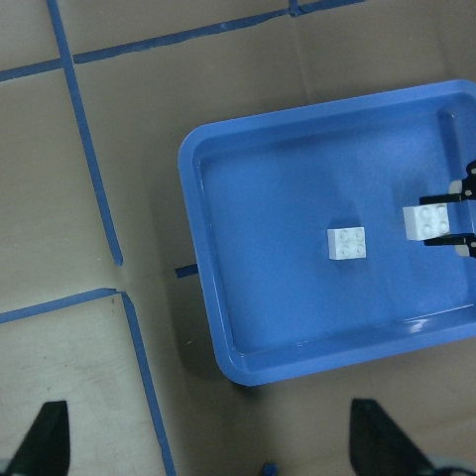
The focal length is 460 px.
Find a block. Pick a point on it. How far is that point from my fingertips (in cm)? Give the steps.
Where the fingertips would meet: at (211, 404), depth ~ 16.0 cm
Block: at (346, 242), depth ~ 47.6 cm
Ahead = object depth - fingertip depth = 47.6 - 16.0 = 31.6 cm
Right of the fingertips ~ 16.3 cm
Down from the fingertips ~ -5.3 cm
Total distance = sqrt(ahead**2 + right**2 + down**2) = sqrt(31.6**2 + 16.3**2 + (-5.3)**2) = 35.9 cm
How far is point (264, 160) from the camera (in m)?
0.49
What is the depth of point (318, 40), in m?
0.49
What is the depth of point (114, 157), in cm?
48.0
